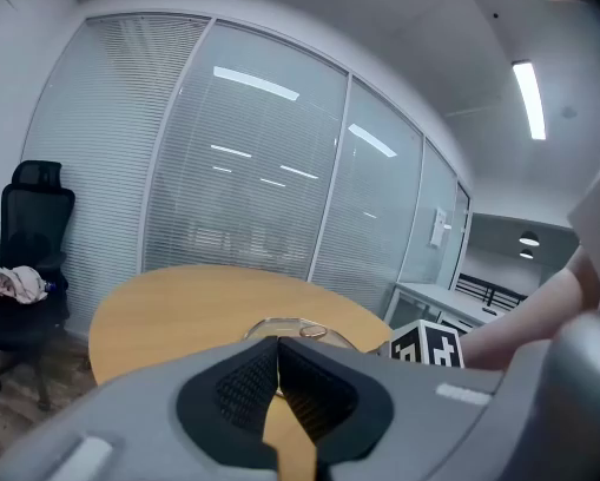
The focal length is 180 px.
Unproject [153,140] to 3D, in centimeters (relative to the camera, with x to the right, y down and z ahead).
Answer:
(-80.4, -58.5, 73.8)

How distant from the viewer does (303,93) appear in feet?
3.507

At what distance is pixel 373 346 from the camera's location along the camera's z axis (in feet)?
1.594

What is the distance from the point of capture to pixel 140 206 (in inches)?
30.09

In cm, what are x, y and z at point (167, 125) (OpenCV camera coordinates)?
(-73.2, -68.0, 75.9)

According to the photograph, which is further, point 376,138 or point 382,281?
point 382,281

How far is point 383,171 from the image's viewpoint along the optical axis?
1.462 m

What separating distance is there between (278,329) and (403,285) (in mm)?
1640

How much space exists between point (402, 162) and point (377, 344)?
5.582ft

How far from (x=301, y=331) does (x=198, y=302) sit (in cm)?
33.4

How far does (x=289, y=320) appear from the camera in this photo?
20.84 inches

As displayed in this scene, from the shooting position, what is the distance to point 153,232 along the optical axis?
81.9 cm

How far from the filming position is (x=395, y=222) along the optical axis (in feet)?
5.315

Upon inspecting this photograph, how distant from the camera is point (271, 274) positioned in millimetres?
1047

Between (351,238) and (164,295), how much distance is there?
1280 millimetres

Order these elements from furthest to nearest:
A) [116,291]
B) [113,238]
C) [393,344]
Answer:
[113,238]
[116,291]
[393,344]

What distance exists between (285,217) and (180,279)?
73.6 cm

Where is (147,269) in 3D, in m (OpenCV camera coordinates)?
(-0.901, 0.166, 0.827)

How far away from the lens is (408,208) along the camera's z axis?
66.53 inches

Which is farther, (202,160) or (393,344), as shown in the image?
(202,160)

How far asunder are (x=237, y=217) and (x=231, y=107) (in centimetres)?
68.7

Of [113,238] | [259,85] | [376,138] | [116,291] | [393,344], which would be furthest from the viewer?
[376,138]
